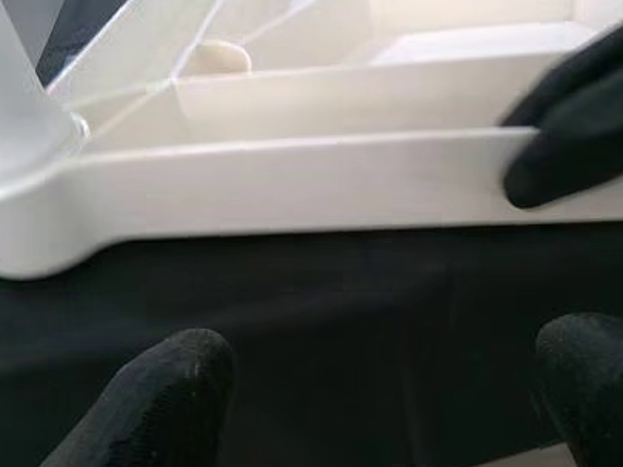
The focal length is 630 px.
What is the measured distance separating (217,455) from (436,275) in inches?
5.47

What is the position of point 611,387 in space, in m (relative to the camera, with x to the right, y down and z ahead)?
(0.038, 0.020, 0.076)

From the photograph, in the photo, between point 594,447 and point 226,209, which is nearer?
point 594,447

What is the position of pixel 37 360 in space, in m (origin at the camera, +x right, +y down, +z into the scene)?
(-0.093, 0.043, 0.217)

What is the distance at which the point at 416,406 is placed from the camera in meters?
0.246

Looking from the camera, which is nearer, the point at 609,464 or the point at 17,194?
the point at 609,464

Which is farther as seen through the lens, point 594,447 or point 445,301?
point 445,301

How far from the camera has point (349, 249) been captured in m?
0.231

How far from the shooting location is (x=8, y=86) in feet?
0.703

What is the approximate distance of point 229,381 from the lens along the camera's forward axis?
100 mm

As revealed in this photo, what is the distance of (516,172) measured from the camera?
0.614 feet

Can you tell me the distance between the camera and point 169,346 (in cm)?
9.2

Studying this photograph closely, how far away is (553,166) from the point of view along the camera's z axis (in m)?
0.174

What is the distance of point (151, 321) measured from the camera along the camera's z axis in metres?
0.220

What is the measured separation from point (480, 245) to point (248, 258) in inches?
3.36

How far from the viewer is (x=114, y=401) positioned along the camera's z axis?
7.5 centimetres

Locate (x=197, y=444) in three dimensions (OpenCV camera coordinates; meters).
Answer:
(-0.015, 0.028, 0.082)

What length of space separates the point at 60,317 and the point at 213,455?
0.158m

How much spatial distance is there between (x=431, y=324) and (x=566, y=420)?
0.136m

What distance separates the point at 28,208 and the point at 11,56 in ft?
0.167
